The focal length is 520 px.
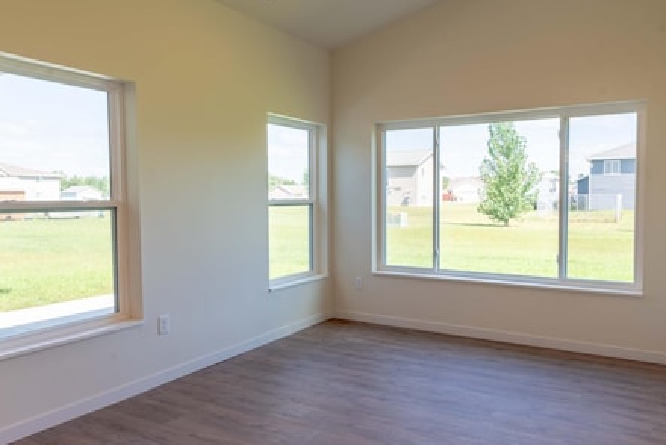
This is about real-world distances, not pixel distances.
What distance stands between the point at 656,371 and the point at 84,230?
412 centimetres

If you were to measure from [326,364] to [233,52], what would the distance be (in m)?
2.58

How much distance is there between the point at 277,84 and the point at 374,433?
3.11 metres

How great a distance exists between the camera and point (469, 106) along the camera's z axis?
180 inches

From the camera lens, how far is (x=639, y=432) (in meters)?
2.71

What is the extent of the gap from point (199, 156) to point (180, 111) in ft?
1.16

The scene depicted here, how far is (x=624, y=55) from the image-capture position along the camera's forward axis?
383cm

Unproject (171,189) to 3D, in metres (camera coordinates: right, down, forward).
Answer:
(-1.13, -0.23, 3.80)

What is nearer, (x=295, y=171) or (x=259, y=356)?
(x=259, y=356)

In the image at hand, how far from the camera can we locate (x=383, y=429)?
2.90 meters

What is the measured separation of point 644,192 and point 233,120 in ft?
10.9

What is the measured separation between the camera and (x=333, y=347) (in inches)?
177

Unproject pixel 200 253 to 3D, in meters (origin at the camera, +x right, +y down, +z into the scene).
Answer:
(-0.99, 0.24, 4.05)

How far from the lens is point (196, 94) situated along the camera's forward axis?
3.94m

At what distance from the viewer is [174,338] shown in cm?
388

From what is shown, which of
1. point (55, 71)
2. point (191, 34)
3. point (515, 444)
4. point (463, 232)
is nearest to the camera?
point (515, 444)

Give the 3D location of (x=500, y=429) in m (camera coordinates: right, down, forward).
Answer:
(0.95, 1.17, 2.83)

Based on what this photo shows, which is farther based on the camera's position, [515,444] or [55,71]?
[55,71]

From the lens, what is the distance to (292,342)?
15.3 feet

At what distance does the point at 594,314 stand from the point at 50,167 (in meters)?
4.07

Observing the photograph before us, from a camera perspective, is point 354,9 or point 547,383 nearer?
point 547,383

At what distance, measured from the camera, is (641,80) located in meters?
3.77

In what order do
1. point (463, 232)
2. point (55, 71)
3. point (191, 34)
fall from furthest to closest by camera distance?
point (463, 232) > point (191, 34) > point (55, 71)
